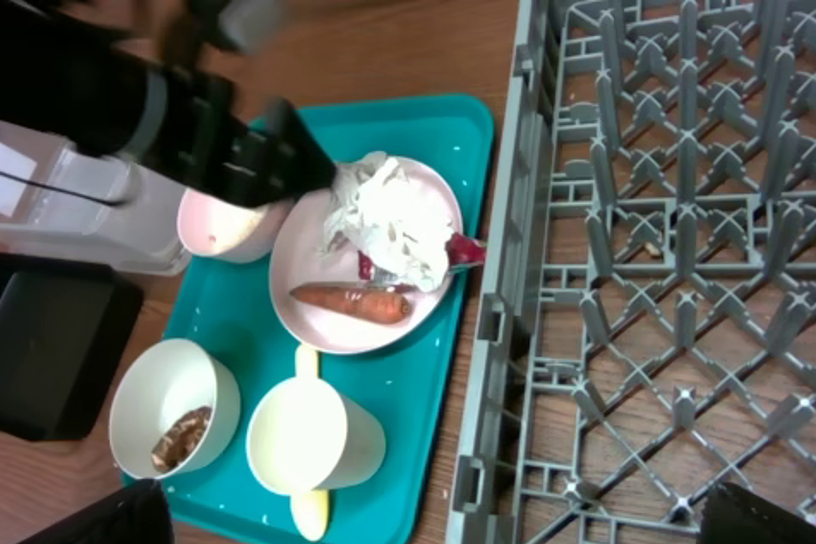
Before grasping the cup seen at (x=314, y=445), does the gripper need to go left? yes
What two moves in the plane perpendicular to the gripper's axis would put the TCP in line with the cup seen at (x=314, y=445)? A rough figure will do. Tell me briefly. You'd move 8 cm left and 17 cm down.
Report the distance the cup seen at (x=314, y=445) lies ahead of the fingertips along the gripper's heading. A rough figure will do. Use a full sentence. Along where the gripper points, the separation between its tips and the cup seen at (x=314, y=445) is 23 cm.
